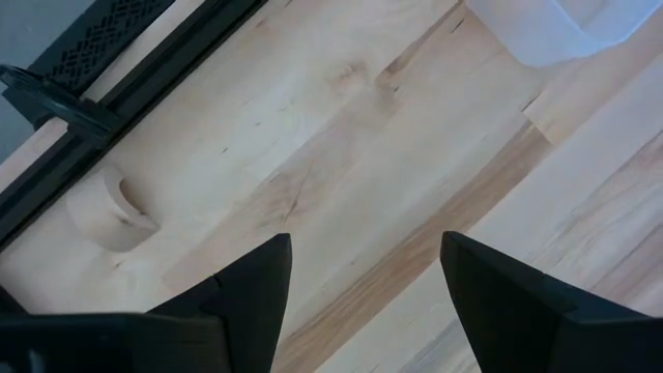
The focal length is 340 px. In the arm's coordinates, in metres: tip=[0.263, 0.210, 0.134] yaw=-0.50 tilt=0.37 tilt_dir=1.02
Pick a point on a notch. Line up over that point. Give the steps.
Notch: pixel (110, 210)
Spot straight below the gripper: (345, 219)
Error right in the image ≈ -0.158 m
Error up in the image ≈ 0.007 m
Image right, in the arm's axes = (cos(yaw), sin(yaw)) = (cos(-0.50), sin(-0.50)) = (0.878, -0.479)
Image up, in the arm's axes = (-sin(yaw), cos(yaw)) = (0.479, 0.878)
Move = error right × image right + error up × image up = -0.158 × (0.878, -0.479) + 0.007 × (0.479, 0.878) = (-0.135, 0.082) m
New position = tip + move = (0.263, 0.210) + (-0.135, 0.082) = (0.128, 0.292) m
Length of the move = √((-0.135)² + 0.082²) = 0.158 m
Lined up to begin with (within 0.02 m)? 0.158 ≥ 0.02, so no
